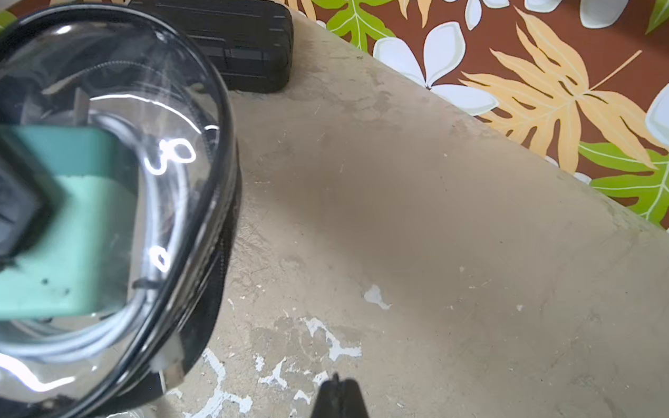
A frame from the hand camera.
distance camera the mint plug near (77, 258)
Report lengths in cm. 8.5 centimeters
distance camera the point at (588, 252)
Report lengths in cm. 44.8 centimeters
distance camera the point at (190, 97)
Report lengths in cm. 9.4 centimeters
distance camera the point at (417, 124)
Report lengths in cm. 53.8 centimeters
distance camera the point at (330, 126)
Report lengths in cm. 52.2 centimeters
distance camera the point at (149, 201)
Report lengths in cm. 9.3 centimeters
